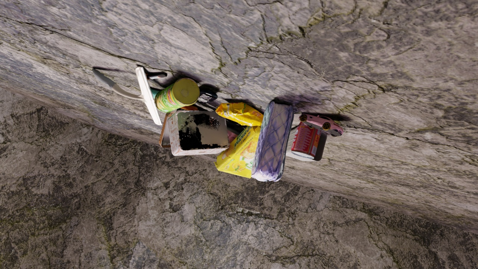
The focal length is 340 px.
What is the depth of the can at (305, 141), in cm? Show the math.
Edge pixels: (309, 126), (300, 156)
Physical size ~ 8.5 cm
Size in the image = sqrt((309 - 300)**2 + (156 - 126)**2) = 31 px
Distance from the camera = focal length * physical size / size in the image = 340 * 8.5 / 31 = 93.2 cm
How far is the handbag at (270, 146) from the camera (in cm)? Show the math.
Edge pixels: (281, 104), (265, 181)
Physical size ~ 20.0 cm
Size in the image = sqrt((281 - 265)**2 + (181 - 104)**2) = 79 px
Distance from the camera = focal length * physical size / size in the image = 340 * 20.0 / 79 = 86.1 cm
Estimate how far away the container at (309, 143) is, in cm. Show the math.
Edge pixels: (288, 140), (324, 149)
Physical size ~ 10.9 cm
Size in the image = sqrt((324 - 288)**2 + (149 - 140)**2) = 37 px
Distance from the camera = focal length * physical size / size in the image = 340 * 10.9 / 37 = 100.2 cm
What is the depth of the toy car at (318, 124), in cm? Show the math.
Edge pixels: (301, 114), (343, 132)
Physical size ~ 11.5 cm
Size in the image = sqrt((343 - 301)**2 + (132 - 114)**2) = 46 px
Distance from the camera = focal length * physical size / size in the image = 340 * 11.5 / 46 = 85.0 cm
